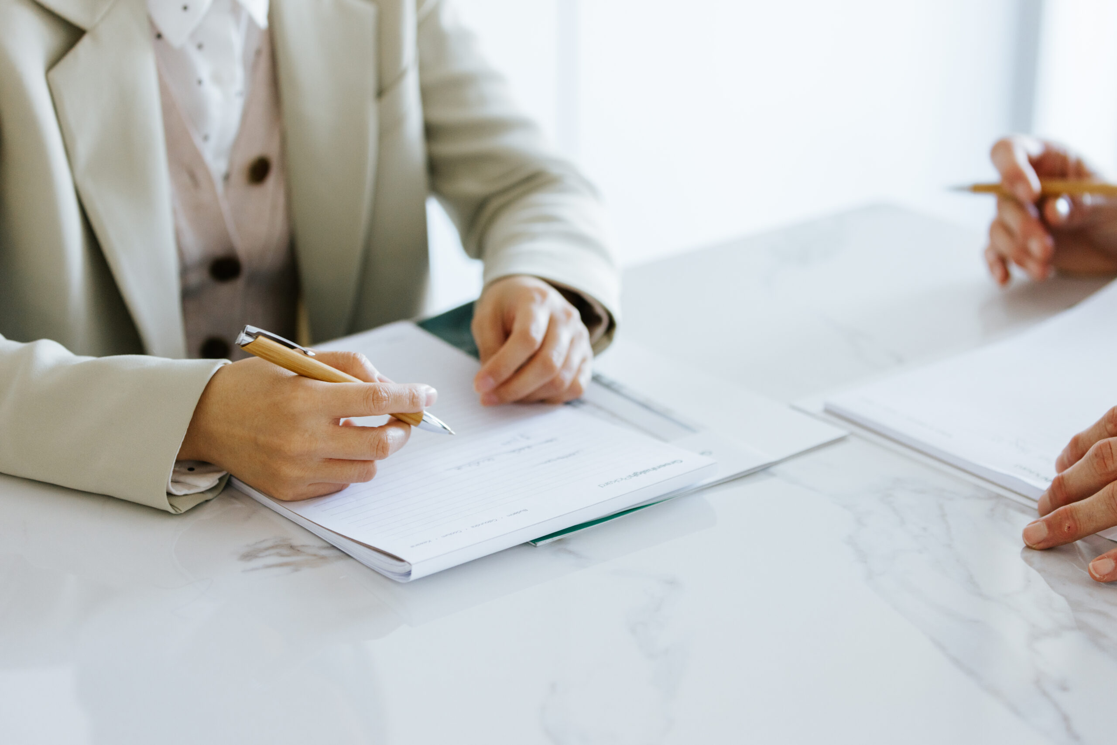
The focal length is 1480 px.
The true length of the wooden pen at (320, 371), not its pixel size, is 0.126 m.
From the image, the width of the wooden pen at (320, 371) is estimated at 0.010 m.
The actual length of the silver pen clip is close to 0.040 m.
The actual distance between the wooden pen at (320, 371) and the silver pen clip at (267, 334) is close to 0.034 m.
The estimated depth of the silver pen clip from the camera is 0.797 m.
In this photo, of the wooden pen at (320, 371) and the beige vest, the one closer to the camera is the wooden pen.
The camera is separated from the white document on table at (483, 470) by 0.828 m.
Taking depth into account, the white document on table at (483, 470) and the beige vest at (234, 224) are 0.397 m apart.
